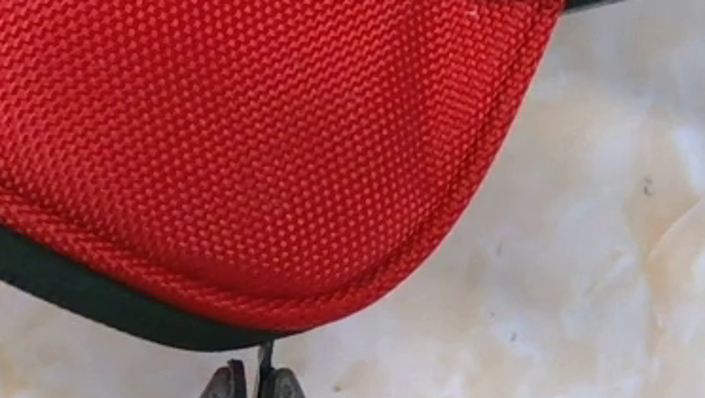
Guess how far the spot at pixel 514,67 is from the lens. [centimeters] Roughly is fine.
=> From where the picture was taken, the spot at pixel 514,67 is about 14 cm away.
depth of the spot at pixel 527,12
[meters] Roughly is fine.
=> Measured from the camera, the spot at pixel 527,12 is 0.14 m away.
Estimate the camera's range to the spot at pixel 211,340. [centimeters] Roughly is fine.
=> From the viewpoint of this photo, the spot at pixel 211,340 is 12 cm away.
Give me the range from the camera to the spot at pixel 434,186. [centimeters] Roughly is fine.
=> The camera is separated from the spot at pixel 434,186 by 13 cm.
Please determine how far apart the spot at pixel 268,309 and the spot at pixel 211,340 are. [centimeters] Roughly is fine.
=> As the crow flies, the spot at pixel 268,309 to the spot at pixel 211,340 is 1 cm.
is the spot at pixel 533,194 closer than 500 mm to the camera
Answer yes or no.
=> Yes.
